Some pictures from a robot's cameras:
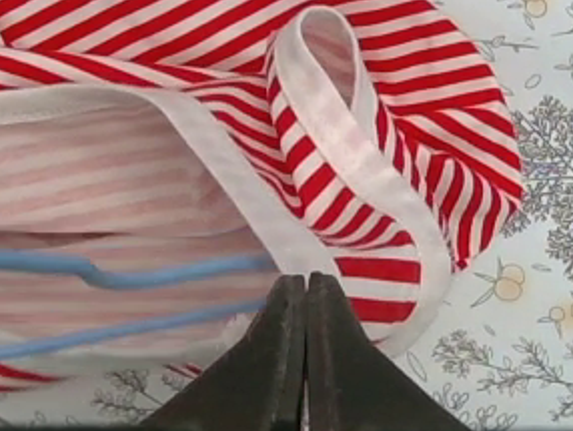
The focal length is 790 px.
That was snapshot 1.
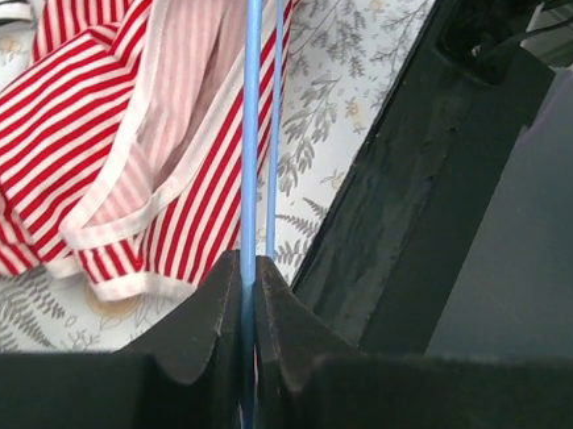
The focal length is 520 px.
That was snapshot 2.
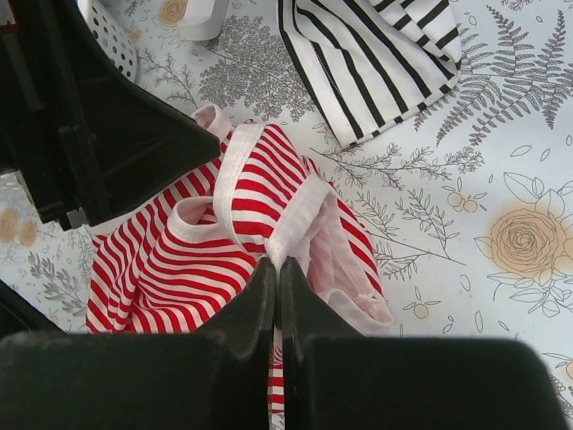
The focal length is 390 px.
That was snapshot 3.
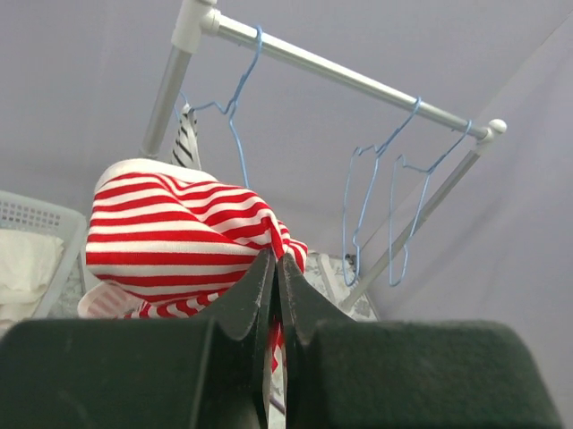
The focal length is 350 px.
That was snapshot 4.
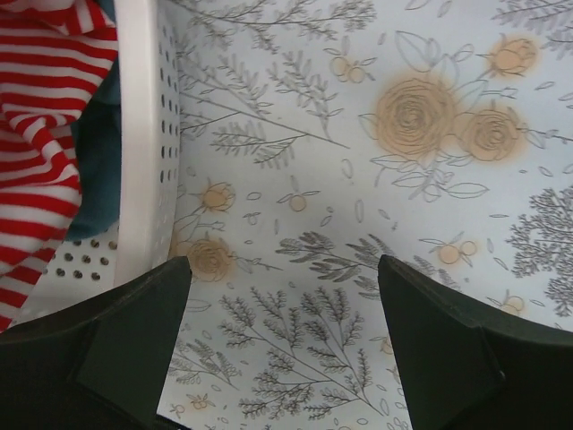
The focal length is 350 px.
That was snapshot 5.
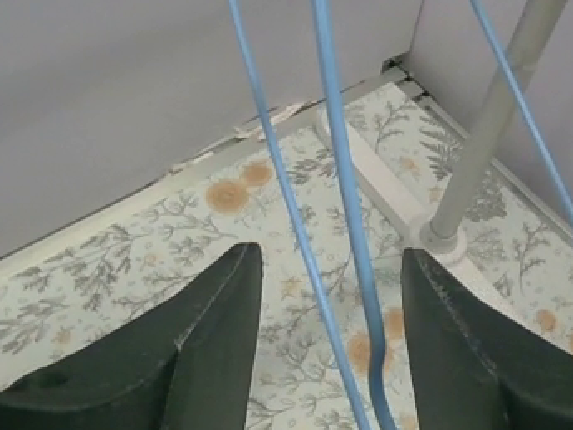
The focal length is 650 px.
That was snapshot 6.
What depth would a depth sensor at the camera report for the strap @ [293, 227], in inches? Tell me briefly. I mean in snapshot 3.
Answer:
Approximately 6.1 inches.
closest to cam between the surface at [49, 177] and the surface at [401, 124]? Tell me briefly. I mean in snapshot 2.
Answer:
Pretty sure it's the surface at [49, 177].
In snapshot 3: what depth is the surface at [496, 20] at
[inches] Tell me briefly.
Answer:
About 10.5 inches.
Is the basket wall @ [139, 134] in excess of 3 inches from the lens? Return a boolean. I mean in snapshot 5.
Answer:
True
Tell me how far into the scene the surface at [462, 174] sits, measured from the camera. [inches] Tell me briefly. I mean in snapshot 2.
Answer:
Somewhere near 17.8 inches.
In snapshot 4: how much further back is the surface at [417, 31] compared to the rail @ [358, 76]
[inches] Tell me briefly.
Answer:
That's about 9.3 inches.
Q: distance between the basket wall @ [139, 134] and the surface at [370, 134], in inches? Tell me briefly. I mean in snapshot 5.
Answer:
About 4.6 inches, straight-line.
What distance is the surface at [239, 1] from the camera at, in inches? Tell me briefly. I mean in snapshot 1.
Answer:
The depth is 10.7 inches.
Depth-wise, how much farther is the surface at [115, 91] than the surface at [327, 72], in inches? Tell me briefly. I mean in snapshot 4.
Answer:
Close to 7.4 inches.
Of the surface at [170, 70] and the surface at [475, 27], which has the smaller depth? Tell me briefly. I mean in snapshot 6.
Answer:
The closer one is the surface at [170, 70].
